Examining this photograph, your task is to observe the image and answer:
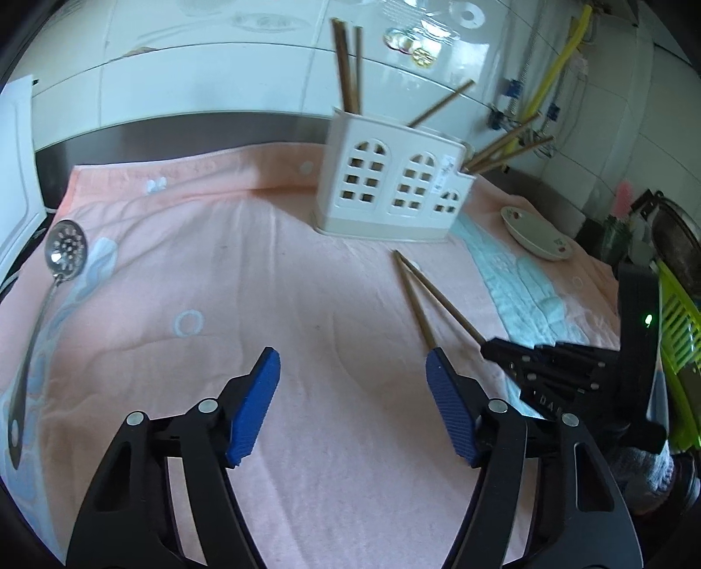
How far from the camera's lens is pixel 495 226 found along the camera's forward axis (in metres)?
0.473

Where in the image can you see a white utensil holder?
(394, 184)

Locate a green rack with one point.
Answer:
(678, 333)

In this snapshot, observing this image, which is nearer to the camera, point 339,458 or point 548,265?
point 339,458

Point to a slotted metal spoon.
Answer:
(65, 250)

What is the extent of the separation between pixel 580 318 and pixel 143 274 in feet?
1.876

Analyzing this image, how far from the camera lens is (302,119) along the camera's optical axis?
32.6 cm

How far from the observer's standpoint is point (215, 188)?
307 mm

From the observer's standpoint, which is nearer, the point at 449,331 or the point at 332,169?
the point at 449,331

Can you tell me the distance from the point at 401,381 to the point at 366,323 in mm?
58

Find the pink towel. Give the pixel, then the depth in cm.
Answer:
[219, 272], 22.3 cm

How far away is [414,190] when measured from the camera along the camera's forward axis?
29.2 centimetres

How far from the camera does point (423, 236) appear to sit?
13.61 inches

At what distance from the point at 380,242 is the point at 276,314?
16.6 cm

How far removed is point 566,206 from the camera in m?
0.505

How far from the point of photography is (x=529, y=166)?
0.543 meters

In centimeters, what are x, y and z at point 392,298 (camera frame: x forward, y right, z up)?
(25.4, 3.7, -1.5)

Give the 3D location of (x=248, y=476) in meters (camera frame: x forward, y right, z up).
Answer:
(0.114, -0.059, -0.108)

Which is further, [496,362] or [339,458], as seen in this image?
[496,362]

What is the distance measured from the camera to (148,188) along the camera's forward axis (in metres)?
0.283

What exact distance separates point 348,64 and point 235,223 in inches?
8.18
